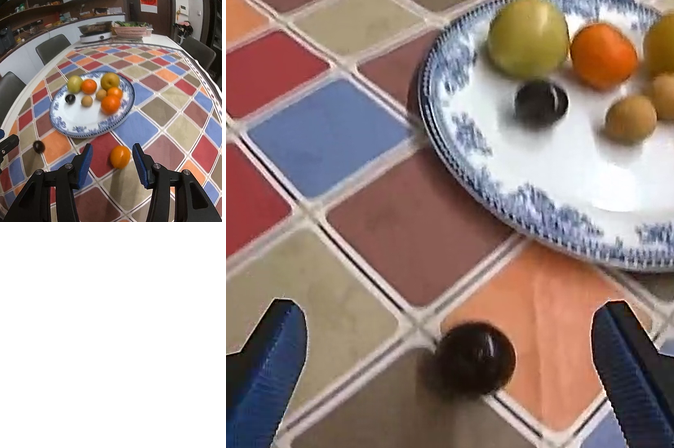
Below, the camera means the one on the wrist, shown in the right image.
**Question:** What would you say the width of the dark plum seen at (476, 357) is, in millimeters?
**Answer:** 30

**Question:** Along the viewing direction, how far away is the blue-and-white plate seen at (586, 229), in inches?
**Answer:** 8.5

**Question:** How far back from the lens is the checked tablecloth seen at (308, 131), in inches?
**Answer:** 10.3

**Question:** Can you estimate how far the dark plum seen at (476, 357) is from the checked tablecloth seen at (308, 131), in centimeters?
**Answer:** 15.3

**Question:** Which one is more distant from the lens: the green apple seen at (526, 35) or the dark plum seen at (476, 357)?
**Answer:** green apple

